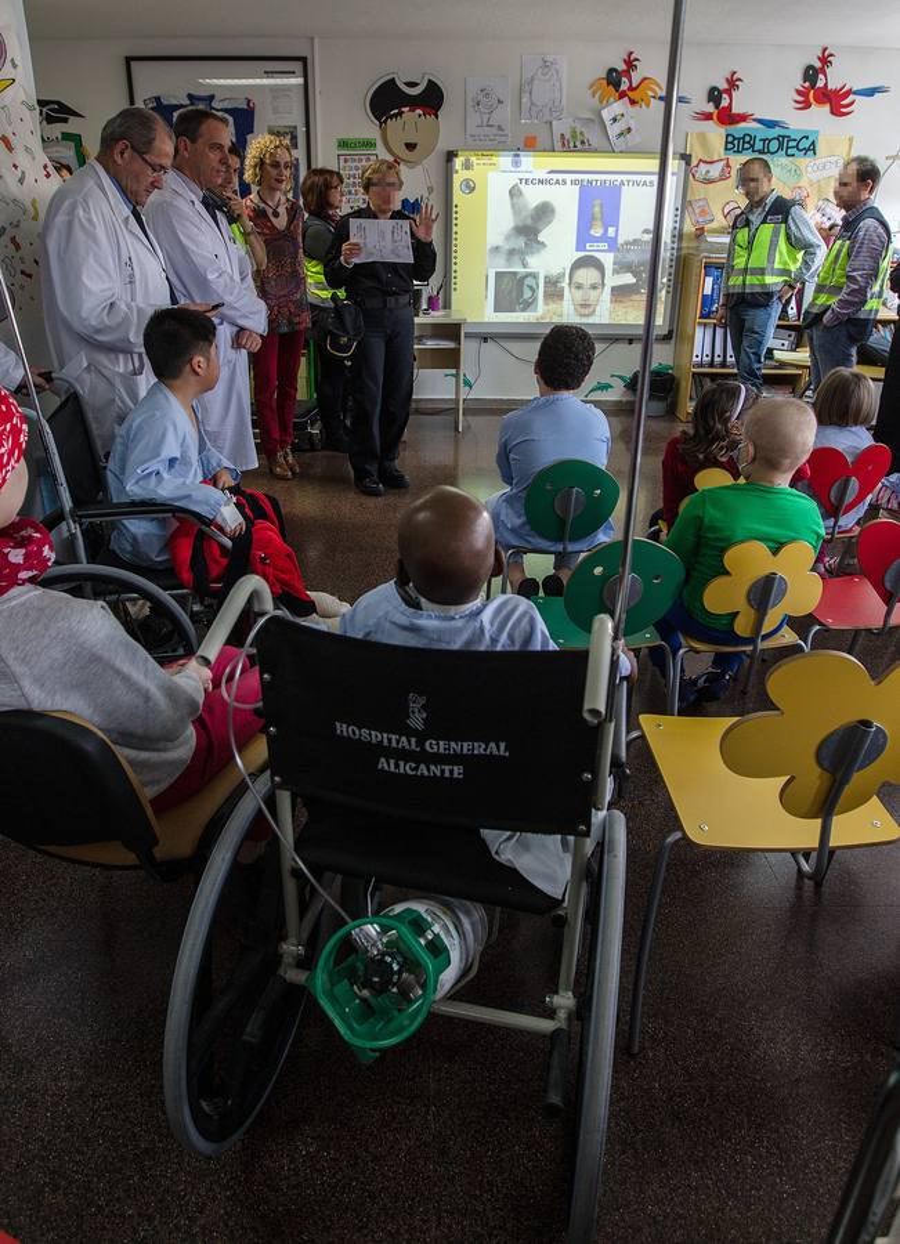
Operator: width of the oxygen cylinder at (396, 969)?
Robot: roughly 0.5 ft
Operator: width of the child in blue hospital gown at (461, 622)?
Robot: roughly 1.0 ft
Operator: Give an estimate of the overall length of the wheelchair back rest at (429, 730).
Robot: roughly 1.5 ft
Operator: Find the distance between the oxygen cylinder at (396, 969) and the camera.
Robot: roughly 5.5 ft
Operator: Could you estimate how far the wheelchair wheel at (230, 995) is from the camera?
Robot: roughly 6.0 ft
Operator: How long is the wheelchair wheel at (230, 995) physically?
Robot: roughly 2.0 ft
